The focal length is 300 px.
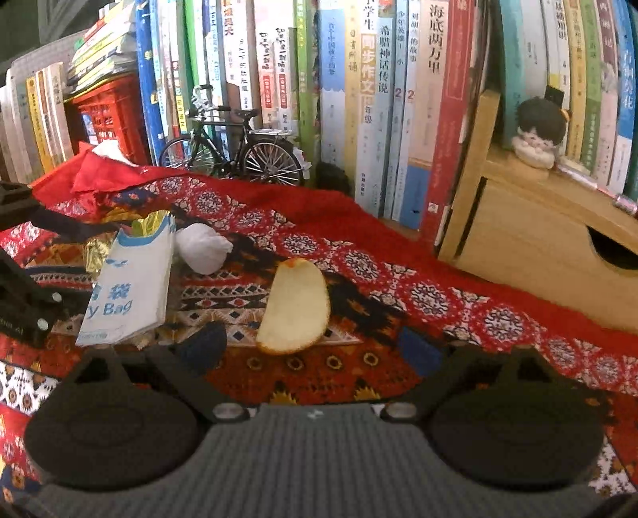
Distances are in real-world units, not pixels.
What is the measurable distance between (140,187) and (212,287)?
0.18 m

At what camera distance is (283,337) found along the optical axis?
0.522 feet

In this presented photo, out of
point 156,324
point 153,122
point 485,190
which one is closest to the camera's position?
point 156,324

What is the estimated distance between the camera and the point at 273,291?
0.18 metres

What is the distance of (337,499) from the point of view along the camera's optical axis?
34 mm

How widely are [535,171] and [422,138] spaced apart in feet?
0.30

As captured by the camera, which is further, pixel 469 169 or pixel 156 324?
pixel 469 169

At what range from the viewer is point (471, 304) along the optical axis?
0.17 m

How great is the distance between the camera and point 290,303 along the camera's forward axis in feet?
0.56

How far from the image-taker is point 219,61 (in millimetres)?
236

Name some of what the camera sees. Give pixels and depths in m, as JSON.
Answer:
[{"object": "patterned desk", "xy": [459, 303], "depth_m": 0.177}, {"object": "apple slice", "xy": [295, 306], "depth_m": 0.171}]

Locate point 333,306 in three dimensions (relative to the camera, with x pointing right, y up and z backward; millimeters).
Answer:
(11, -32, -183)

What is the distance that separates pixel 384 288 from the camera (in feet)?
0.63

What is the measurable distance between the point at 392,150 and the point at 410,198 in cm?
4.3

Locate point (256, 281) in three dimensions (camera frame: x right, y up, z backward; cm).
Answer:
(-4.1, -1.8, -19.8)

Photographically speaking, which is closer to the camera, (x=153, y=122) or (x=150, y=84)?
(x=150, y=84)

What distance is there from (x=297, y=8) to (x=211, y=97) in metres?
0.13

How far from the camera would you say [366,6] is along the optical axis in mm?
161
